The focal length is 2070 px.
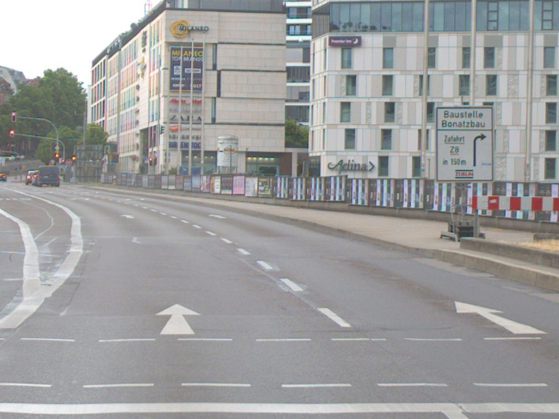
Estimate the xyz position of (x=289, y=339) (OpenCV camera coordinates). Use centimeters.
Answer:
(9, 117, 1882)

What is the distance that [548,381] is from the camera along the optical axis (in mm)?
15304

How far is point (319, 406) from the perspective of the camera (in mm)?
13426

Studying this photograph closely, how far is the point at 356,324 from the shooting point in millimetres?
20744

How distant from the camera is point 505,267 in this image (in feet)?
105

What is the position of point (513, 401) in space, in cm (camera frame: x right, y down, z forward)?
(155, 127, 1380)

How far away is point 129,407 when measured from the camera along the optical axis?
13292mm

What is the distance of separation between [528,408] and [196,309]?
33.3 feet

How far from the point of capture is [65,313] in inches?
884

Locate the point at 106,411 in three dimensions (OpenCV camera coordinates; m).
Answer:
(-1.11, 1.28, 13.18)

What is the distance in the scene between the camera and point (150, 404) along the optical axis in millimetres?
13579

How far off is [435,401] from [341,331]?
18.6 feet

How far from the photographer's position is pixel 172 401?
44.9 feet

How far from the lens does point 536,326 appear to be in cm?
2023
